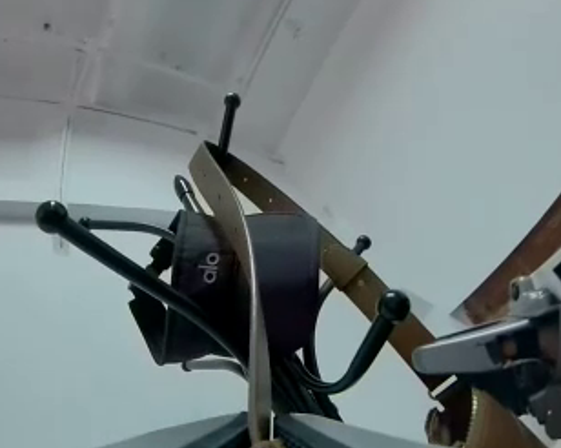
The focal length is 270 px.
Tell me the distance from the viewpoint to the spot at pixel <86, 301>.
The depth is 0.560 meters.
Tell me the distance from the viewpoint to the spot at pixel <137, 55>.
The depth is 1.479 meters.
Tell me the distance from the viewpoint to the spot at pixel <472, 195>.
The depth is 1.216 meters.
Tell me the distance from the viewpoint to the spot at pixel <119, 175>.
The depth is 1.016 meters.
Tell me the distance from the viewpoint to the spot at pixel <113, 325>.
The depth is 0.548 meters.
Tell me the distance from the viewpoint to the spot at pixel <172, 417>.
The depth is 0.438 meters.
